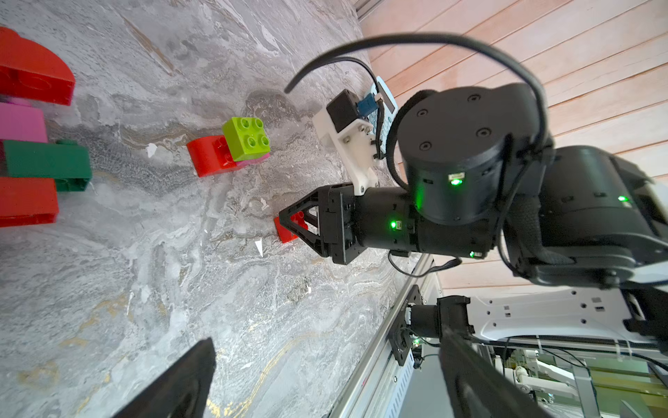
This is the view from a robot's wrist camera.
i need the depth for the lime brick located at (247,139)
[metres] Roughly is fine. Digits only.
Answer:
0.21
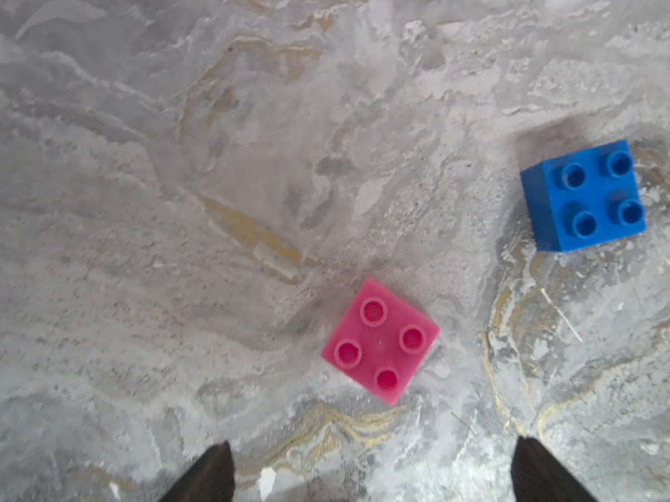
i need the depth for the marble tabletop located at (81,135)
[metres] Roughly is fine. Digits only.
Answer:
0.16
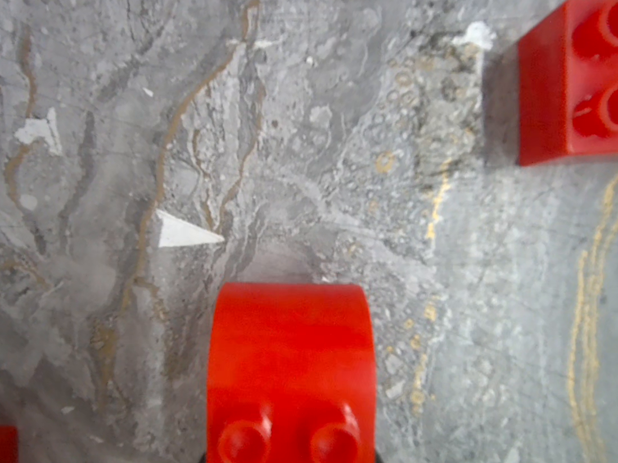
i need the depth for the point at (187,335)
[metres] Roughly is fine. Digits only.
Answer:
0.11
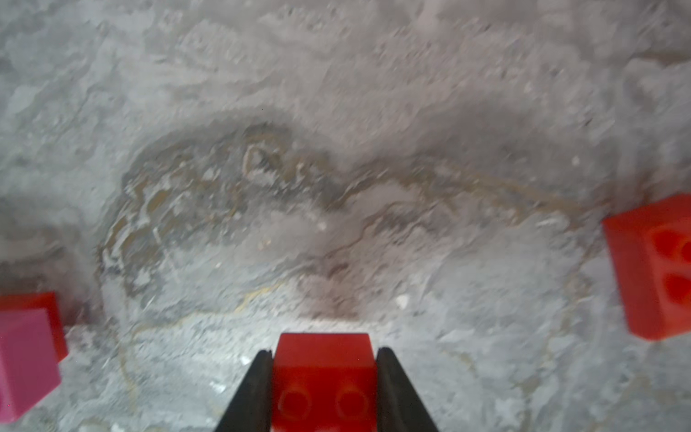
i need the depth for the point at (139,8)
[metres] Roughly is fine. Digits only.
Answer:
0.12
